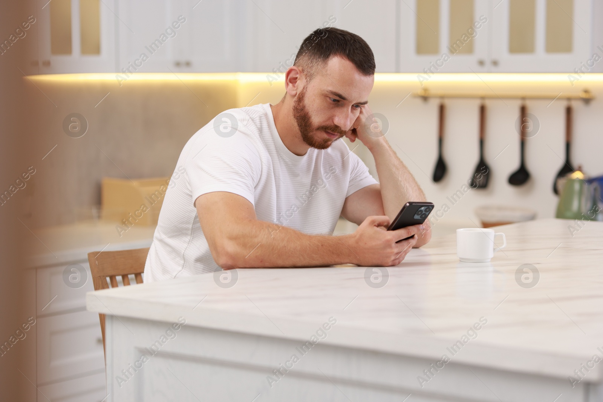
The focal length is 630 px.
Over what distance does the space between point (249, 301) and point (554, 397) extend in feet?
1.39

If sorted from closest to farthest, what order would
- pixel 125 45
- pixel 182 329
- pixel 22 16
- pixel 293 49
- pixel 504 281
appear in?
1. pixel 182 329
2. pixel 504 281
3. pixel 22 16
4. pixel 125 45
5. pixel 293 49

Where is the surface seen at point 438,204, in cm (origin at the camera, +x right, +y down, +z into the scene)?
(71, 2, 323)

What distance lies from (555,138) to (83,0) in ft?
7.12

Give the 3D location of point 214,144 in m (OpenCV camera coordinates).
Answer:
(-0.19, -0.12, 1.37)

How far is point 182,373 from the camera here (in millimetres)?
939

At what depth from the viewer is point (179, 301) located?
920mm

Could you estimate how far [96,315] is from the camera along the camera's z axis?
2359 mm

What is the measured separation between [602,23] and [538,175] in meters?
0.73

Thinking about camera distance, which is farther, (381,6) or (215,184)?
(381,6)

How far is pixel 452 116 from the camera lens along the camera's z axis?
3189 mm

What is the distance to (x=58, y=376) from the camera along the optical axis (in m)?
2.23

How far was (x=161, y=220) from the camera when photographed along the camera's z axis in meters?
1.50

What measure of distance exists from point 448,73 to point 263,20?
1011 mm

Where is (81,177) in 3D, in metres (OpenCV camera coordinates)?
(-0.92, -0.10, 2.64)

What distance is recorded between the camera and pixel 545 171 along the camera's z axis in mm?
2992

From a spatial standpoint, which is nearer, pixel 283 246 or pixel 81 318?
pixel 283 246

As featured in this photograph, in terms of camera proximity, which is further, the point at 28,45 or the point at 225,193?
the point at 28,45

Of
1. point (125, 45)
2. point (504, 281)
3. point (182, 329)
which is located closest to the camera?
point (182, 329)

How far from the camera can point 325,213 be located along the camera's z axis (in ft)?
5.42

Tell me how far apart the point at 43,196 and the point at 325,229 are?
4.36 feet

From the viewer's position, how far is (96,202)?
2.73m

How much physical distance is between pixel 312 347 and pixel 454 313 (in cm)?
20
